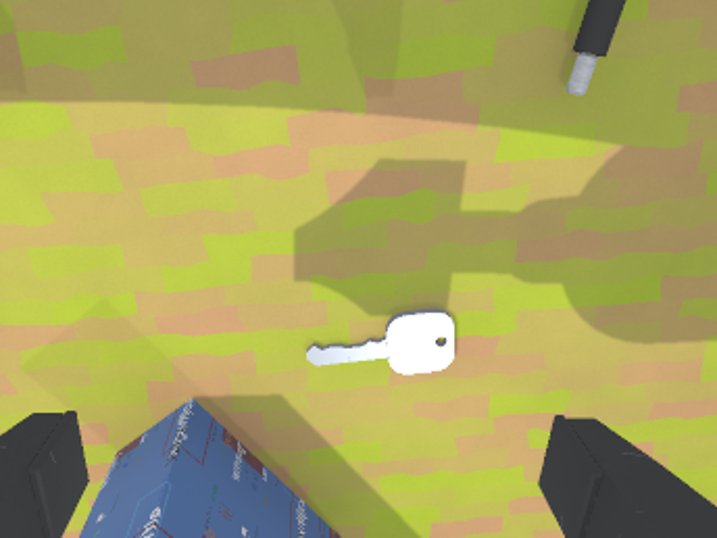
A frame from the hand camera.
- How far away does the plug at (605, 5) sit from the point where this was shot?
(1) 17 cm
(2) 8 cm
- 1
- depth of the key at (399, 345)
(1) 45 cm
(2) 20 cm
(3) 9 cm
(4) 4 cm
- 2
- Work out how far point (347, 520) is from the camera's viewpoint.
(1) 24 cm
(2) 77 cm
(3) 43 cm
- 1
- please estimate depth for point (586, 15)
(1) 56 cm
(2) 31 cm
(3) 17 cm
- 3
- Who is nearer to the camera, point (201, 222) or point (376, 386)?
(1) point (201, 222)
(2) point (376, 386)
- 1
- Out of point (219, 384) and point (134, 169), which one is the farther away?
(1) point (134, 169)
(2) point (219, 384)
- 2
- Depth estimate for point (249, 509), please.
(1) 76 cm
(2) 19 cm
(3) 10 cm
(4) 38 cm
- 2
